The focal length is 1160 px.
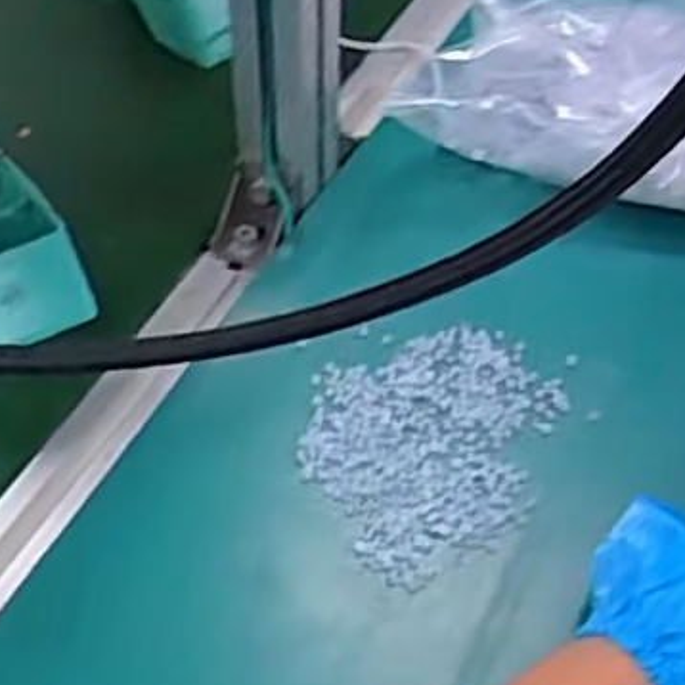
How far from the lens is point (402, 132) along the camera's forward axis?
65.5cm

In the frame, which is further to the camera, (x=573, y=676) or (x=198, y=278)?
(x=198, y=278)

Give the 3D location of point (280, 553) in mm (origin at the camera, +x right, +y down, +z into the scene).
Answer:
(-27, 92, 503)

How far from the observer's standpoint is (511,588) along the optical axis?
0.498 meters

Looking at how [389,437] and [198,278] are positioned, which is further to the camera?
[198,278]

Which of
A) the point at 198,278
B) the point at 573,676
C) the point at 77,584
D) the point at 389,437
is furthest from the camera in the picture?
the point at 198,278

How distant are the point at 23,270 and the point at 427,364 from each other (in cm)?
20.1

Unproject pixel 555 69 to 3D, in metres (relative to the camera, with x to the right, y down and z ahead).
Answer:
(0.121, -0.155, 0.663)

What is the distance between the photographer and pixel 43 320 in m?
0.568

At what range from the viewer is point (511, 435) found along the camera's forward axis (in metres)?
0.551

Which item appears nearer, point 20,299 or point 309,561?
point 309,561

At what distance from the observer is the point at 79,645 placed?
464 millimetres

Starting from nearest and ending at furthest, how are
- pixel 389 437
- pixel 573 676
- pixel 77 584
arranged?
pixel 573 676 < pixel 77 584 < pixel 389 437

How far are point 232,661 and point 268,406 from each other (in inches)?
5.14

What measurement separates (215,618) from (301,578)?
42 mm

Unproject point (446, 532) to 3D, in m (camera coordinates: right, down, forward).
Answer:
(0.046, 0.085, 0.514)

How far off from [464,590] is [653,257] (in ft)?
0.744

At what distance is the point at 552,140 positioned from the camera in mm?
635

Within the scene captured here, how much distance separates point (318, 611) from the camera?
48.7 centimetres

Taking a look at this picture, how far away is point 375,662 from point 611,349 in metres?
0.215

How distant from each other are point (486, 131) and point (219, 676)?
1.121 feet

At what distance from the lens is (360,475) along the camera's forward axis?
21.04 inches

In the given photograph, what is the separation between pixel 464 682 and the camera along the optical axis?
469mm
